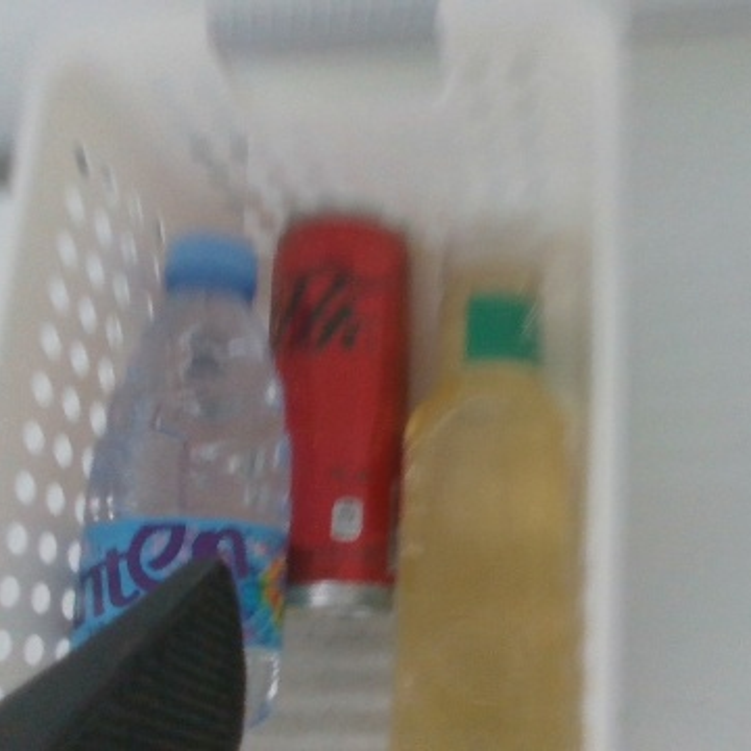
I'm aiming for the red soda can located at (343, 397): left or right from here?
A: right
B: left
B
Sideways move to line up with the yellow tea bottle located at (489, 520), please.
left by 0.7 cm
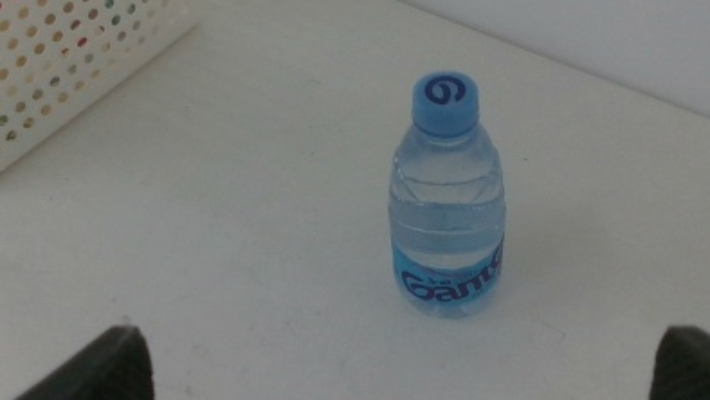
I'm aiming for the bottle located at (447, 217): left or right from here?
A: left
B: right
B
